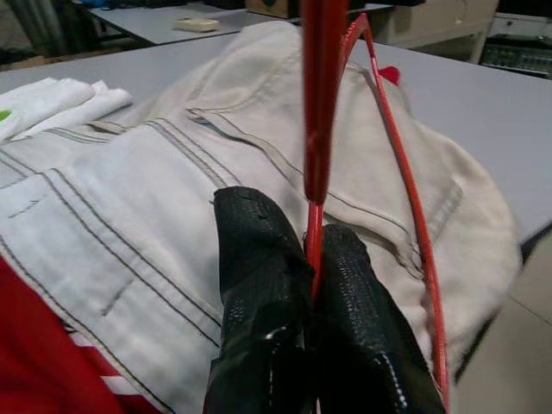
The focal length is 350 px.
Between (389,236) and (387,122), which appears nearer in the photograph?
(389,236)

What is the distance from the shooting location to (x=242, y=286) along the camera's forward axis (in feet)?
0.22

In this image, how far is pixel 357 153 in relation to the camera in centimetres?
18.0

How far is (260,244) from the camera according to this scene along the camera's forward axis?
72 mm

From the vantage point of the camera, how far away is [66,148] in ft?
0.68

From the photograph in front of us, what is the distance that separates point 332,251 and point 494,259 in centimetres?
13.3

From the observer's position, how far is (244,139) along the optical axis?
0.19m

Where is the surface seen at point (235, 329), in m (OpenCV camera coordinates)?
(-0.007, 0.022, 0.061)

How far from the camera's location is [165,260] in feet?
0.44

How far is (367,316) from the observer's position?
6.2cm

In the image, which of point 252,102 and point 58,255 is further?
point 252,102

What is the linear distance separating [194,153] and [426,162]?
120mm

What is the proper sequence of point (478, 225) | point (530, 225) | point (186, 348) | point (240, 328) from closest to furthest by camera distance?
point (240, 328), point (186, 348), point (478, 225), point (530, 225)

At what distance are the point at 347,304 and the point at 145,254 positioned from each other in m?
0.10

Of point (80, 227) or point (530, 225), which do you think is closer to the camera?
point (80, 227)

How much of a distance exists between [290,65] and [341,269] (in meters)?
0.21

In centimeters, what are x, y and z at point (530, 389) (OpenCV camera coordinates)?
(58.5, 42.5, 80.5)

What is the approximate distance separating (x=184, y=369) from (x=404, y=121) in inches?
6.63

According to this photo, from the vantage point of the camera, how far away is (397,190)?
16.1 centimetres

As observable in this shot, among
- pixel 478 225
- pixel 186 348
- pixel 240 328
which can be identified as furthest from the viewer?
pixel 478 225

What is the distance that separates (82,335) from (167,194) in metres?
0.06

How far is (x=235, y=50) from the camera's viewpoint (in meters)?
0.29

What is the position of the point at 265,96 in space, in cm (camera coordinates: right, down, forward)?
(-0.7, -7.3, 23.7)
